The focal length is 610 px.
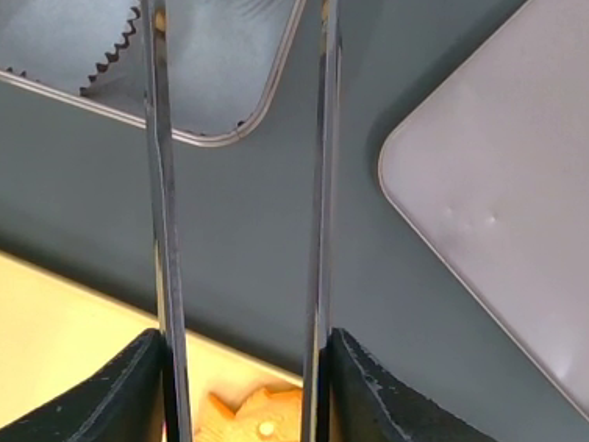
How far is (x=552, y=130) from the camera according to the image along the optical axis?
276mm

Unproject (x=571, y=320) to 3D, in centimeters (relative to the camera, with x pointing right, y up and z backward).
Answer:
(12.9, -4.7, -28.9)

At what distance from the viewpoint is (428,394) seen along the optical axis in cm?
28.9

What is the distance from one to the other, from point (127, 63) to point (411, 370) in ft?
0.60

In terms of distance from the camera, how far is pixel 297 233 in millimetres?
274

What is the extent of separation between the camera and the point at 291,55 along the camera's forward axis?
0.26 metres

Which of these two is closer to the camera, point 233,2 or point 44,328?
point 233,2

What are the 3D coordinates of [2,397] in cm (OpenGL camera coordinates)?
(-13.5, -8.1, -27.0)

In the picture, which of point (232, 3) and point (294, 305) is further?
point (294, 305)

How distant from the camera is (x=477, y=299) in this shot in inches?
11.17

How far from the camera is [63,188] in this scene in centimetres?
26.3

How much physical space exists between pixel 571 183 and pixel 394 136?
3.31 inches

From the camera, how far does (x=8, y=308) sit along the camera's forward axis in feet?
0.87

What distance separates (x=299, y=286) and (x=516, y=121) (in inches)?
4.70

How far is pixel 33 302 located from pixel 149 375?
0.581ft

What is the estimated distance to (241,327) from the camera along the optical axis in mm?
277

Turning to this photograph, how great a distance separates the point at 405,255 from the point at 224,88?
0.356 ft

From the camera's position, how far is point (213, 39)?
25.0 cm

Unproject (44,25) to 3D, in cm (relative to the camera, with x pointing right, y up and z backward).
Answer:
(-10.3, 8.0, -24.9)

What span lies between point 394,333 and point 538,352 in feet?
0.23

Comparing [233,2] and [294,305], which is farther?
[294,305]
